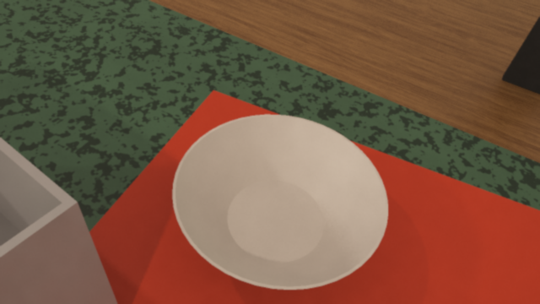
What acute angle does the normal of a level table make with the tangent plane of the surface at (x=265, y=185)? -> 89 degrees.
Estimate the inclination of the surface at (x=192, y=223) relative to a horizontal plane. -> 48 degrees.
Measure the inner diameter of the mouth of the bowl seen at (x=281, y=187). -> 12 centimeters.
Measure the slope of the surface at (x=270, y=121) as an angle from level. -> 50 degrees.
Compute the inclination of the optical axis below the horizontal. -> 47 degrees.
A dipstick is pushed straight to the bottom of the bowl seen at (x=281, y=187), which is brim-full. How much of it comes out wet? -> 3 centimeters.
